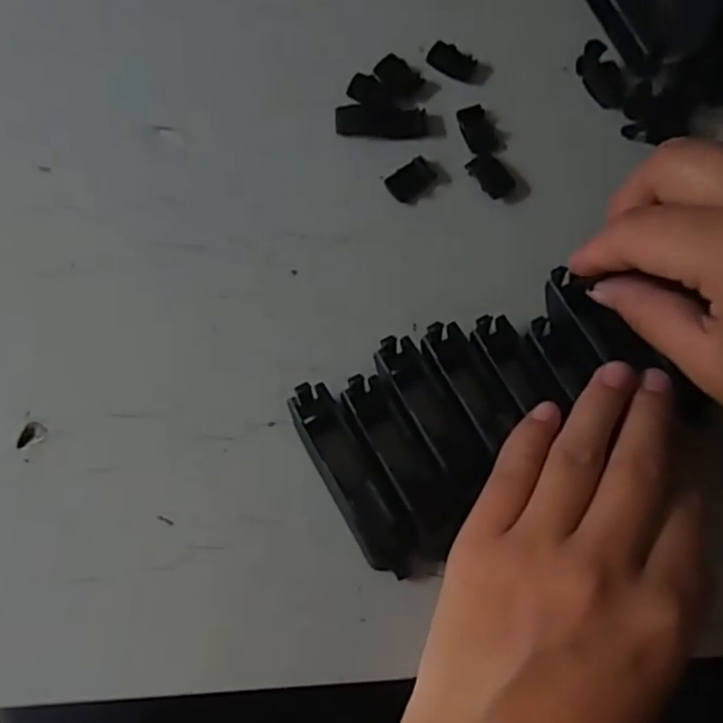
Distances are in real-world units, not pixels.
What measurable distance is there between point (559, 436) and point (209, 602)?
0.136m

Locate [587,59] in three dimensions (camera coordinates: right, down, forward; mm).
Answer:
(98, -131, 295)

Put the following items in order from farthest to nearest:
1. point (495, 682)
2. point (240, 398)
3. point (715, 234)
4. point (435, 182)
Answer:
point (435, 182), point (240, 398), point (495, 682), point (715, 234)

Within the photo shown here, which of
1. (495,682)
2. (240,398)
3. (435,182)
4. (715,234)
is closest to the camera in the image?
(715,234)

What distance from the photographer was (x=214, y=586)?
0.240m

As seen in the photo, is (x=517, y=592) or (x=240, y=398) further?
(x=240, y=398)

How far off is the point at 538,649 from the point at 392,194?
17.8cm

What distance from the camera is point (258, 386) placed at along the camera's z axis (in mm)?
256

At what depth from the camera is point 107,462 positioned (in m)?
0.242

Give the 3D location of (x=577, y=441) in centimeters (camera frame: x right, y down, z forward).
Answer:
(7.0, 2.6, 21.9)

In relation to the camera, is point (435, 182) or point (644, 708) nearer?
point (644, 708)

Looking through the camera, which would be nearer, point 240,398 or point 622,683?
point 622,683

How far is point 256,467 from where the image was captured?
254 mm

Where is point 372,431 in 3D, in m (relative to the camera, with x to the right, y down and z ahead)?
(0.004, 0.025, 0.244)

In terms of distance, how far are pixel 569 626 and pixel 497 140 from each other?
0.194 meters

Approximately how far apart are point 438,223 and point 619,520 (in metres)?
0.138

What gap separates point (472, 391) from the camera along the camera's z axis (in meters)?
0.259

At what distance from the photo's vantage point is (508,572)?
20.3 cm

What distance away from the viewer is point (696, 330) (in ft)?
0.685

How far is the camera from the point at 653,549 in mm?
199

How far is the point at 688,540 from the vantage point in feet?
0.668
